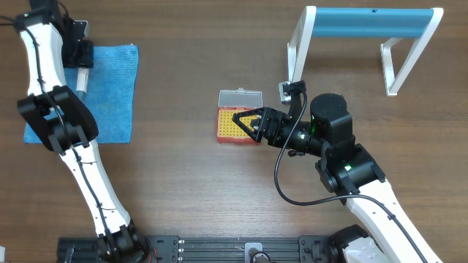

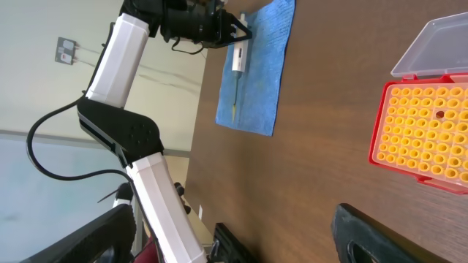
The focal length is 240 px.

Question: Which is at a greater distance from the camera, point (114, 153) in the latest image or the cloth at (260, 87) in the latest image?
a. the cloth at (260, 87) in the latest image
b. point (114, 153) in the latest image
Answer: a

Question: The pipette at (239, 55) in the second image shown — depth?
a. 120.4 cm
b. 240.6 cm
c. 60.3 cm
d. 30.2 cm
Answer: c

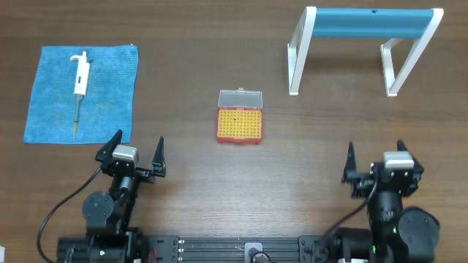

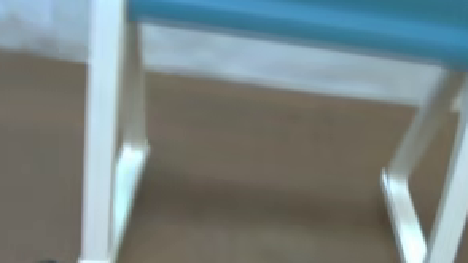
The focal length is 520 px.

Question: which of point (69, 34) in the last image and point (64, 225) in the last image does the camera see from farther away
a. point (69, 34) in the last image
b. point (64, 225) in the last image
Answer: a

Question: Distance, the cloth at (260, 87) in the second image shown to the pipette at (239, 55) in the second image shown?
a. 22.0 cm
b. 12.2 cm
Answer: b

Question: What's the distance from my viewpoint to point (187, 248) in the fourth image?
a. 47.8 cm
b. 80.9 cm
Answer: a

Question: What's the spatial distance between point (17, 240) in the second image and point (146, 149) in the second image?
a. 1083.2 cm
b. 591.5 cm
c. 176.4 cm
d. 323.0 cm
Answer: c

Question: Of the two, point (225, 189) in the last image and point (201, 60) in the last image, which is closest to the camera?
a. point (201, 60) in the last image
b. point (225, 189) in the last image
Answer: b

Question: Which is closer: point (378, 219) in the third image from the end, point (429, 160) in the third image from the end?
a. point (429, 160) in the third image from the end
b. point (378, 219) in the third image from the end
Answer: a

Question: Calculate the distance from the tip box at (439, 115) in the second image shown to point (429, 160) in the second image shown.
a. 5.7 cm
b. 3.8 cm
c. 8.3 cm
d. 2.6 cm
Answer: b

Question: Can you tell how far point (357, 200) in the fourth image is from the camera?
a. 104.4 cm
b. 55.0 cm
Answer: b

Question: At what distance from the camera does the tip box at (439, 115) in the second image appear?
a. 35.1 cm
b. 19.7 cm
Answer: b

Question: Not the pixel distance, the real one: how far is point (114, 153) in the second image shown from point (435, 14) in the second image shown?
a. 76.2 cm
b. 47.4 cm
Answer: b

